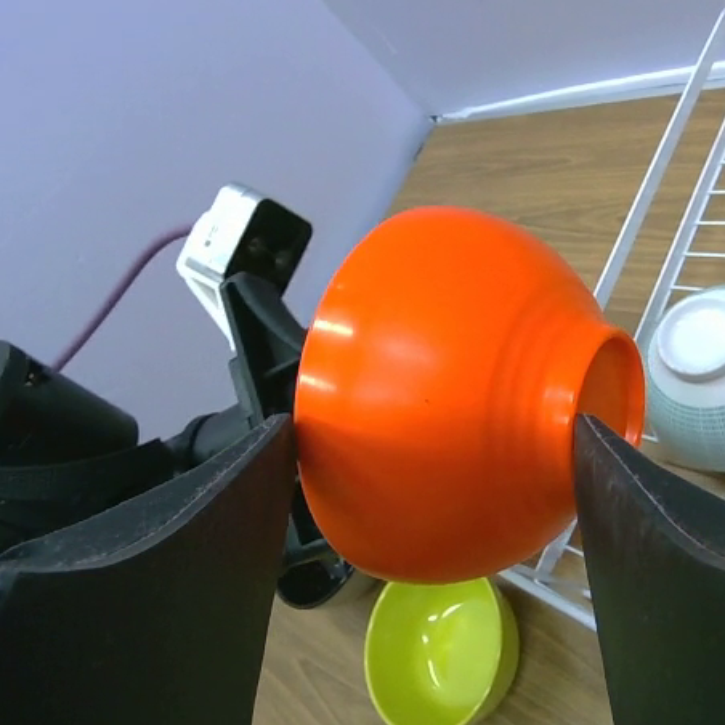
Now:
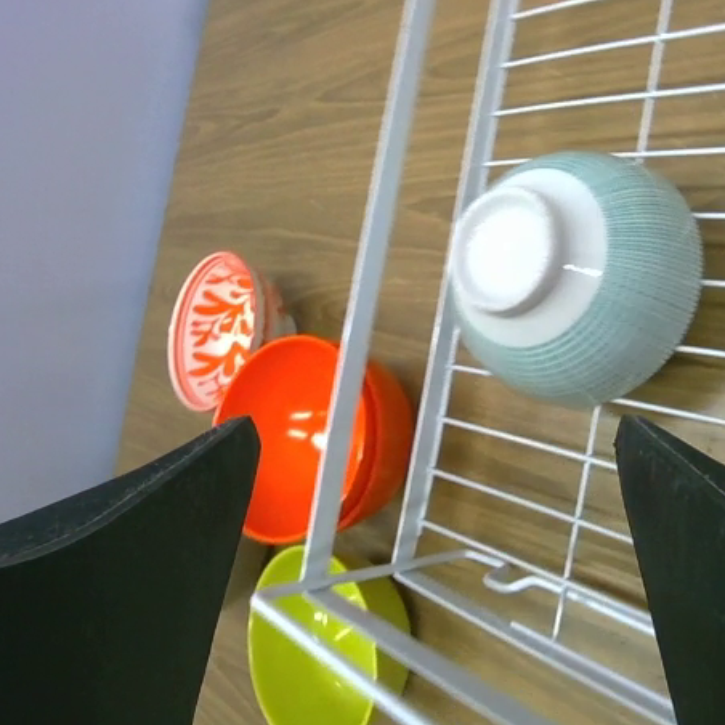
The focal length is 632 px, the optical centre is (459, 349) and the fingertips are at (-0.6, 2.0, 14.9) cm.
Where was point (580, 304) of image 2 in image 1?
out of view
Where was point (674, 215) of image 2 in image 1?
out of view
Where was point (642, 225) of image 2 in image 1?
out of view
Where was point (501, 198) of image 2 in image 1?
[706, 300]
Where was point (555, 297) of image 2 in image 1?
out of view
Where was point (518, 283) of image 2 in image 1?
[711, 358]
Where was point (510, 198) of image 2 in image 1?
[714, 301]
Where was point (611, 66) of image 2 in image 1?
out of view
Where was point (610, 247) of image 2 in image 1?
out of view
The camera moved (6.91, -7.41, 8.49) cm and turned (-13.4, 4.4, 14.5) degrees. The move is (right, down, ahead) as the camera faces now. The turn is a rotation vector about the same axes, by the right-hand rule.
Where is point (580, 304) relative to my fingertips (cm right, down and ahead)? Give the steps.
In image 1: out of view, so can't triangulate
Estimated depth ≈ 22.8 cm
Right of the camera = (x − centre x) × depth / focal length = (580 − 459) × 22.8 / 632 = 4.4 cm
Down from the camera = (y − centre y) × depth / focal length = (304 − 349) × 22.8 / 632 = -1.6 cm
From the fingertips = (right, down, depth) − fingertips = (4.4, -1.6, 22.8) − (-0.6, 2.0, 14.9) = (5.0, -3.6, 7.9) cm
Is that point where the fingertips would close? no
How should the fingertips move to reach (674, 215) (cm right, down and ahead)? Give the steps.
In image 1: out of view, so can't triangulate
Estimated depth ≈ 24.0 cm
Right of the camera = (x − centre x) × depth / focal length = (674 − 459) × 24.0 / 632 = 8.2 cm
Down from the camera = (y − centre y) × depth / focal length = (215 − 349) × 24.0 / 632 = -5.1 cm
From the fingertips = (right, down, depth) − fingertips = (8.2, -5.1, 24.0) − (-0.6, 2.0, 14.9) = (8.8, -7.1, 9.1) cm
Is that point where the fingertips would close? no
